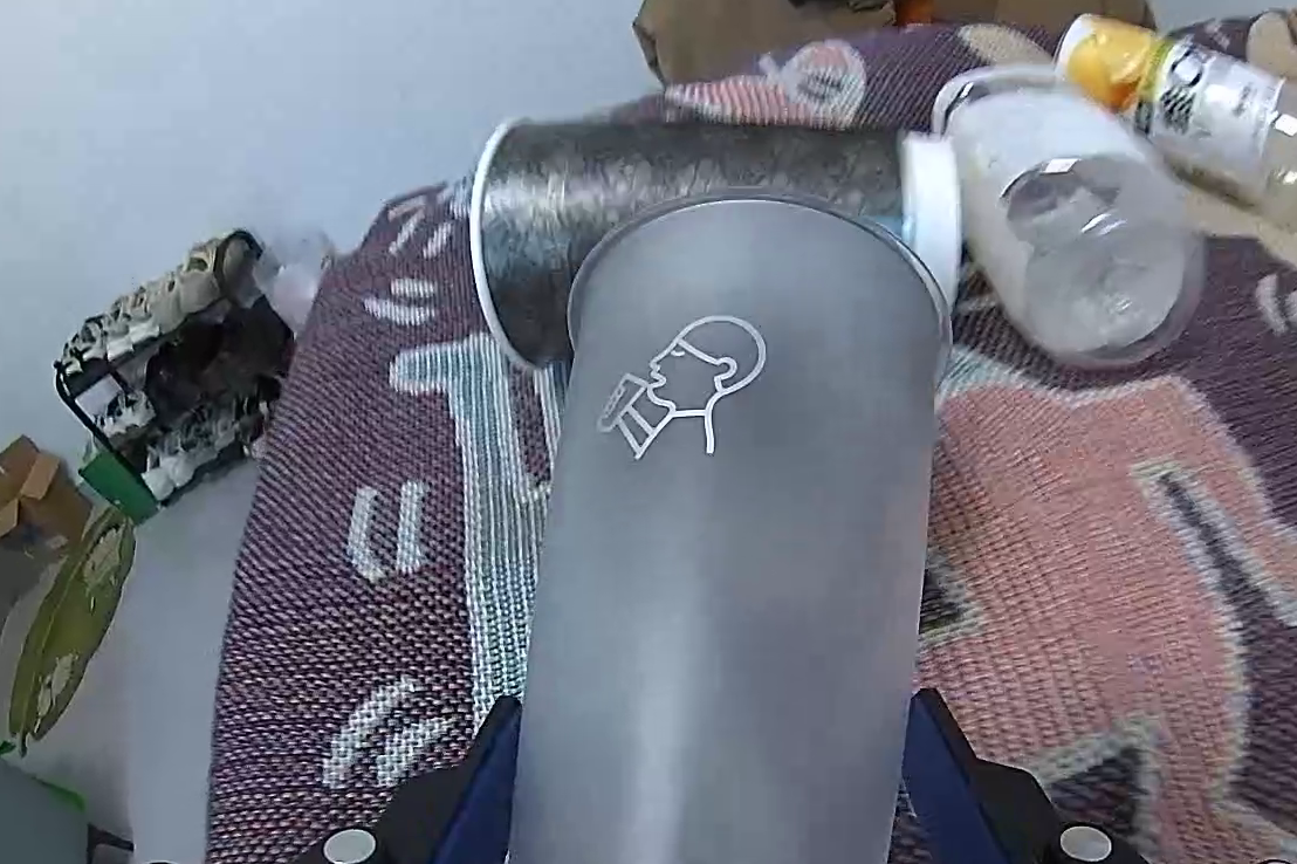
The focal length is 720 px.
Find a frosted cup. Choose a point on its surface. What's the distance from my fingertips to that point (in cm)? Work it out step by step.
Where the fingertips would meet: pixel (713, 711), depth ≈ 13.1 cm
Frosted cup: pixel (729, 562), depth ≈ 10.1 cm
Ahead = object depth - fingertip depth = 10.1 - 13.1 = -3.0 cm
Right of the fingertips ≈ 0.2 cm
Down from the fingertips ≈ -2.9 cm
Straight-line distance = √(ahead² + right² + down²) = √((-3.0)² + 0.2² + (-2.9)²) = 4.2 cm
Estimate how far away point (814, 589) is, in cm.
10.2
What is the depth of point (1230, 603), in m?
0.144
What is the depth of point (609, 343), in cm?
12.4
